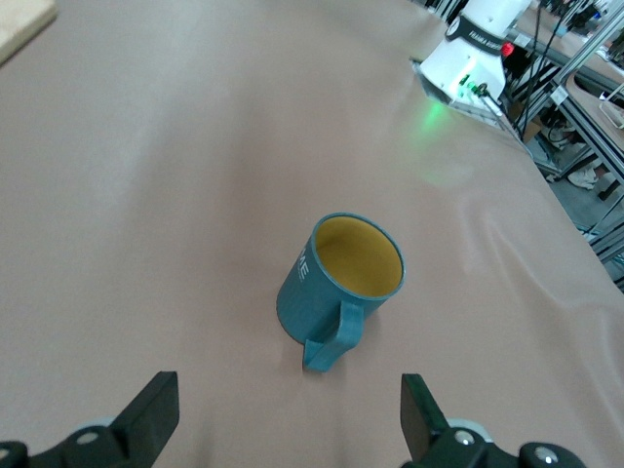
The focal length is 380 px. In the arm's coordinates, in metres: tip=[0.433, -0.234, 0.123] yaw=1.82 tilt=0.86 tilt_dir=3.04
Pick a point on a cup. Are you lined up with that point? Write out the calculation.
Cup: pixel (347, 270)
Spot straight below the gripper: (231, 444)
Error right in the image: about 0.073 m
Error up in the image: about 0.130 m
Image right, in the arm's axes = (cos(yaw), sin(yaw)) = (cos(1.82), sin(1.82)) = (-0.247, 0.969)
Image up, in the arm's axes = (-sin(yaw), cos(yaw)) = (-0.969, -0.247)
Move = error right * image right + error up * image up = 0.073 * (-0.247, 0.969) + 0.130 * (-0.969, -0.247) = (-0.144, 0.039) m
Target = tip + move = (0.433, -0.234) + (-0.144, 0.039) = (0.289, -0.195) m
Distance to move = sqrt((-0.144)^2 + 0.039^2) = 0.149 m
Lined up (within 0.02 m)? 0.149 >= 0.02, so no
